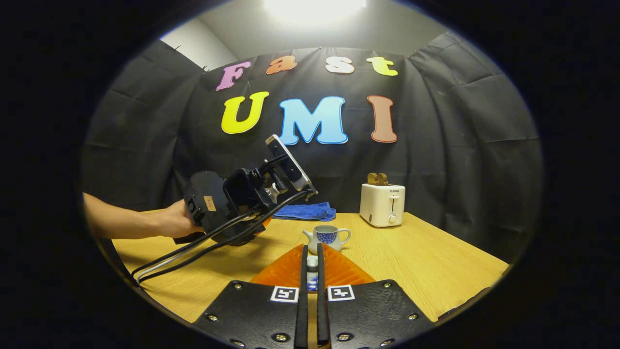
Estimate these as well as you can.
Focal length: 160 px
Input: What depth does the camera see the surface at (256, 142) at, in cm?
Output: 76.8
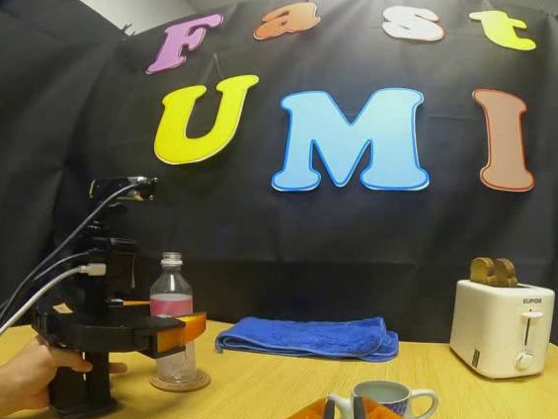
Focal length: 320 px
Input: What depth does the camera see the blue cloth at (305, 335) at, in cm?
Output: 57.8
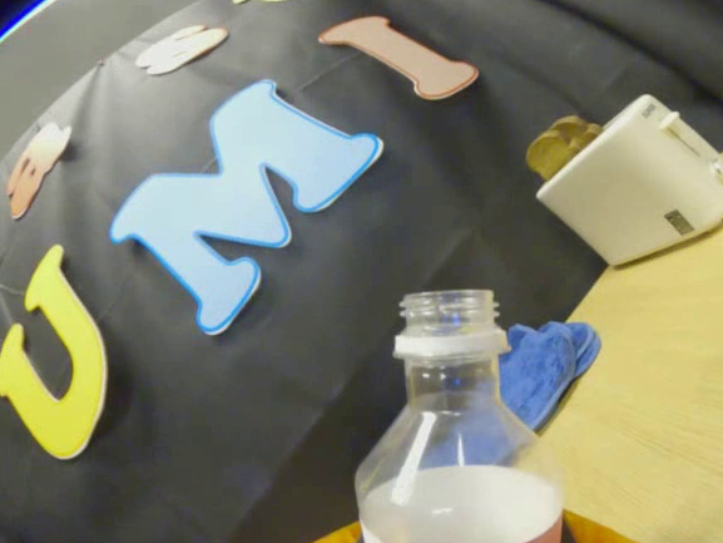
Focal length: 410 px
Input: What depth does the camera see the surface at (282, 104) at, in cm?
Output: 61.1
